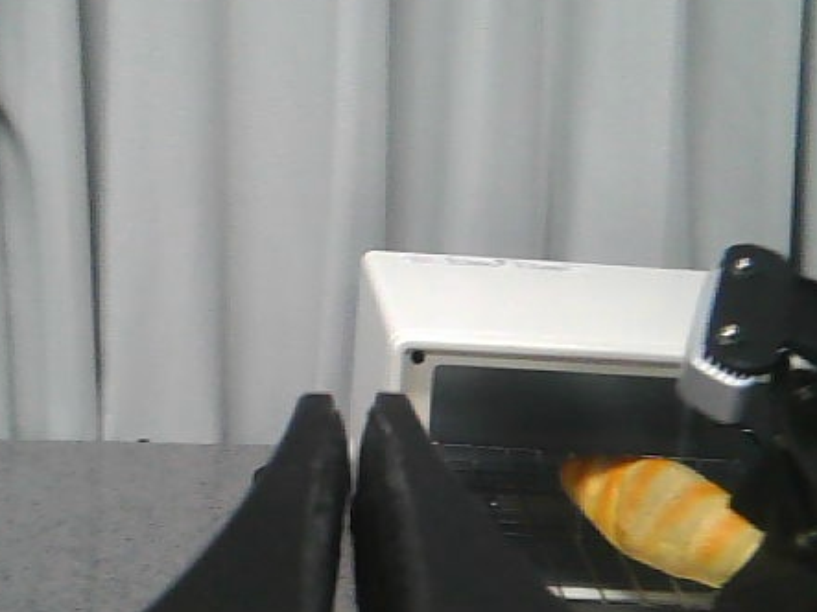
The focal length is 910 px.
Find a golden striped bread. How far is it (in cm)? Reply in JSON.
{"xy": [664, 515], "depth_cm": 51.2}
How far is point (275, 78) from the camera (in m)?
0.745
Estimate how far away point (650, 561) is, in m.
0.519
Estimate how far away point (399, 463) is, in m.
0.092
